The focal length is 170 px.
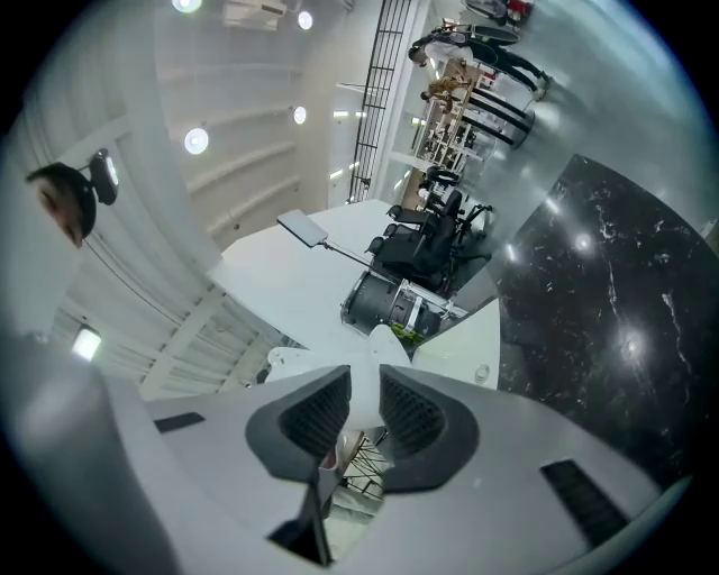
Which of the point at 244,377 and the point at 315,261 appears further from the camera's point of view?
the point at 244,377

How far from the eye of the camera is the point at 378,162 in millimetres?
5221

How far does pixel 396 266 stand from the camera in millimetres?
1920

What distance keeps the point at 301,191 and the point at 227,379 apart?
7823mm

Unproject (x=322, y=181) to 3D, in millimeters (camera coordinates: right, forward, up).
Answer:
(-1632, 6679, 4464)

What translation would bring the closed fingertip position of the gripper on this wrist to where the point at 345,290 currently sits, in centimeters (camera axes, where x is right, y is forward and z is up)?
(-16.4, 183.2, -2.8)

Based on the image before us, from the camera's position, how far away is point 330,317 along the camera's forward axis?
1.69m

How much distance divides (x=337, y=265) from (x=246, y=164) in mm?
5707

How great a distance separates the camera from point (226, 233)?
503.1cm

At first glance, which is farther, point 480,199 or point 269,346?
point 269,346

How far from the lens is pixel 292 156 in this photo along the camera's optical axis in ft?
19.02

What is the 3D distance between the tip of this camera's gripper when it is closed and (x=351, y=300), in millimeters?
1655

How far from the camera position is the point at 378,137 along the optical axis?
4726 millimetres

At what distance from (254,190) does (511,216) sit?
7.29 m

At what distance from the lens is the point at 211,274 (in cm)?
141.1

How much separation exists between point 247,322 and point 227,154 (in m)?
5.27

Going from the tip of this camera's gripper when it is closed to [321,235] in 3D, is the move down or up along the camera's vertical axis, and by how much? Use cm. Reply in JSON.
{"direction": "up", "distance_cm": 48.9}

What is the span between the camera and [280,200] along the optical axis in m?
6.46

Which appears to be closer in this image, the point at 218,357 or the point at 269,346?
the point at 218,357

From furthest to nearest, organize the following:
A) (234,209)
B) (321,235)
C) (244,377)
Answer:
(234,209) > (244,377) > (321,235)

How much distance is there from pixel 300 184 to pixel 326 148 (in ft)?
7.08

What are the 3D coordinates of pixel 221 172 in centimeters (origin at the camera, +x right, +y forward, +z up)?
(-435.0, 386.4, 349.2)

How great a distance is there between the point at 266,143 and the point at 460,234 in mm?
6867

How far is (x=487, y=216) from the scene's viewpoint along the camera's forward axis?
1650 millimetres

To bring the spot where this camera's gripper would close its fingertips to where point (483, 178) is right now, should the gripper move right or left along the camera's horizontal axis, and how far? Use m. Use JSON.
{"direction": "right", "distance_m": 2.061}

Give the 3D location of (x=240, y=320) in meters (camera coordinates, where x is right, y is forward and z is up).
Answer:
(-2.056, 2.537, -0.645)

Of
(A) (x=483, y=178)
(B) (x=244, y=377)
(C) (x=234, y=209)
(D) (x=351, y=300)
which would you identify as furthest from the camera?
(C) (x=234, y=209)
